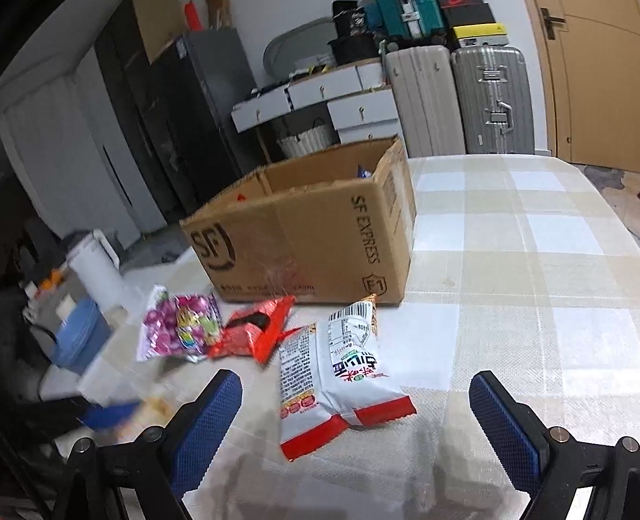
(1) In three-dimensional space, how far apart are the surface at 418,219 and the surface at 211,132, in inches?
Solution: 77.4
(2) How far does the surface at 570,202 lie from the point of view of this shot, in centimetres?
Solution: 26.9
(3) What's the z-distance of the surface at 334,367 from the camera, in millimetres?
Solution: 161
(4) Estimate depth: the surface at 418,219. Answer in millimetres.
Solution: 341
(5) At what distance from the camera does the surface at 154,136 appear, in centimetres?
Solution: 217.8
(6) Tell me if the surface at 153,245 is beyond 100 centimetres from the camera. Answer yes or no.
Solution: Yes.
